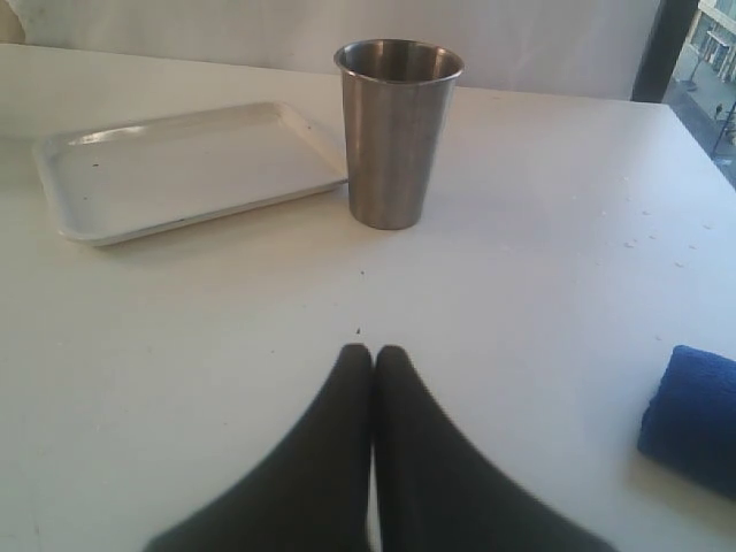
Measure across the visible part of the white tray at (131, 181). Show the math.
Real span ≈ 24.9 cm
Edges: (47, 198), (318, 131)
Apparent span = √((318 − 47)² + (198 − 131)²) = 279 px
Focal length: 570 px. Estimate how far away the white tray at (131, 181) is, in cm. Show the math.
Depth = focal length × real span / apparent span = 570 × 24.9 / 279 = 50.9 cm
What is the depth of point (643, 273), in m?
0.426
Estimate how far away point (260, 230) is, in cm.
44.9
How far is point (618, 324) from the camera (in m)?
0.378
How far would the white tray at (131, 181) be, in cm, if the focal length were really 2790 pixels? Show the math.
Depth = focal length × real span / apparent span = 2790 × 24.9 / 279 = 249.0 cm
